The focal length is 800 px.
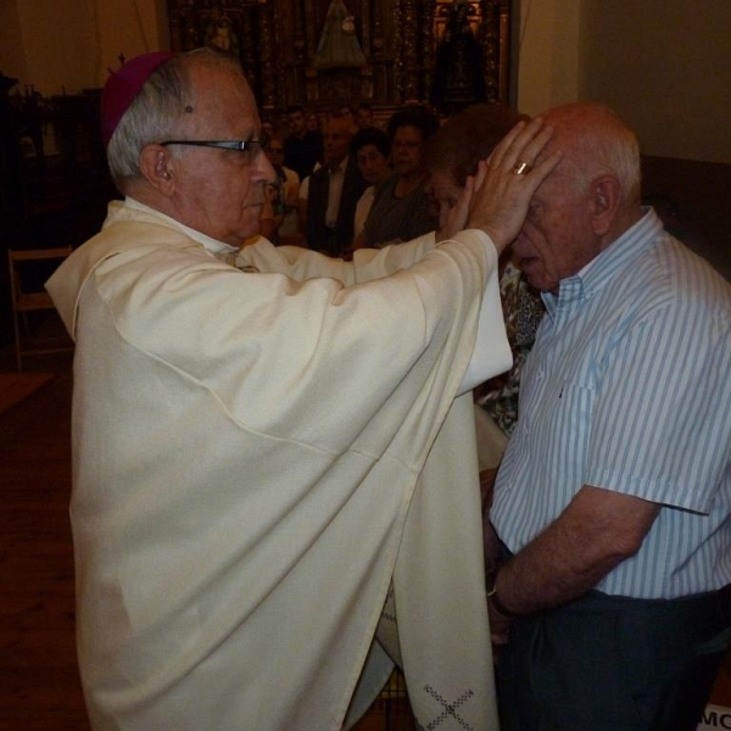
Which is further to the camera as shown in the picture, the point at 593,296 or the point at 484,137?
the point at 484,137

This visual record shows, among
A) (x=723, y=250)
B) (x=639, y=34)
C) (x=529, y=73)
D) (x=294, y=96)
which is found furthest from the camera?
(x=294, y=96)

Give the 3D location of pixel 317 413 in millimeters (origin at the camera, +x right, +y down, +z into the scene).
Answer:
(-80, 80, 1323)

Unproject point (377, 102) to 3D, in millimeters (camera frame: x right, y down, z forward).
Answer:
(158, -3577, 10844)

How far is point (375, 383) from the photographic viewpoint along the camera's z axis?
1.32m

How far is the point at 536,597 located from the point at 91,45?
1016cm

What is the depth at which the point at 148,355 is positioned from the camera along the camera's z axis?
1.34 metres

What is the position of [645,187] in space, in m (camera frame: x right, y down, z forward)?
(1.72, -1.10, 4.90)

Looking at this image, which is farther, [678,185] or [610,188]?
[678,185]

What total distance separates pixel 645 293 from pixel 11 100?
8068 mm

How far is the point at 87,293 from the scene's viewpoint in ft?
4.74

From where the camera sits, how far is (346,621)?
5.02 ft

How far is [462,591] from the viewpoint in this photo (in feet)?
5.15

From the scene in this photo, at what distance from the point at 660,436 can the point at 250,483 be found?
0.69 m

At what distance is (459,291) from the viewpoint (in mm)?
1400

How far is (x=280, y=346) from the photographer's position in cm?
129

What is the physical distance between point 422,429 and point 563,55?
7.41 m

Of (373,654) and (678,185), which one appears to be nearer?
(373,654)

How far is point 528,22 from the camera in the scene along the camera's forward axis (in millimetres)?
7969

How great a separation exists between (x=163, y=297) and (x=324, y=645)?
71cm

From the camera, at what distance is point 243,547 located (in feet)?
4.56

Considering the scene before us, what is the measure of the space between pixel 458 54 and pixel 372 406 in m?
9.14

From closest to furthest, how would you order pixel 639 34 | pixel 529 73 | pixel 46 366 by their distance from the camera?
pixel 639 34 < pixel 46 366 < pixel 529 73
